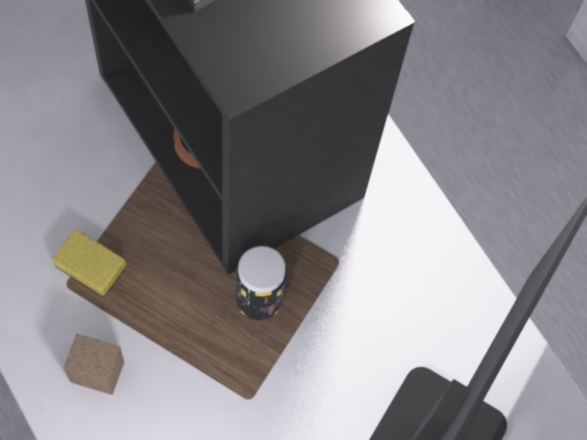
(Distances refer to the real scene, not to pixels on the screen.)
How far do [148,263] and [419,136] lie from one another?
1.289 meters

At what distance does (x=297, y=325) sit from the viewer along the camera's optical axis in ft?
5.943

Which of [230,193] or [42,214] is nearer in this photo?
[230,193]

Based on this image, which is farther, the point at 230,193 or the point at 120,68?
the point at 120,68

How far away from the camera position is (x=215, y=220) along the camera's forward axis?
1.852 meters

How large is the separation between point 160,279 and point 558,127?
1.505m

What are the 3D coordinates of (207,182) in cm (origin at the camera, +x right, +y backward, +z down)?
(-13.7, -187.5, -5.9)

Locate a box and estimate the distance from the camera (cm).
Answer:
(94, 364), 168.5 cm

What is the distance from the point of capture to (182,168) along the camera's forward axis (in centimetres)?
188.3

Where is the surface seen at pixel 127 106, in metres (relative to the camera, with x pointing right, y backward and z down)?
(-0.272, -1.919, -0.185)

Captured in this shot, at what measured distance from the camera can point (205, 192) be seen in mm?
1869

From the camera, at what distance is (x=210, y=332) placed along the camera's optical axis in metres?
1.800

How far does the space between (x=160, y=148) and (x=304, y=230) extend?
0.887 feet

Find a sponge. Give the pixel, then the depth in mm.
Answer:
(89, 262), 1797 mm

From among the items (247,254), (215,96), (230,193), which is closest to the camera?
(215,96)

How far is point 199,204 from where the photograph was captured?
6.103ft

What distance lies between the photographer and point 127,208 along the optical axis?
187.0 cm

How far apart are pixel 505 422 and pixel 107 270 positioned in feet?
2.117

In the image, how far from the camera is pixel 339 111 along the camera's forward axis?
1.515 m
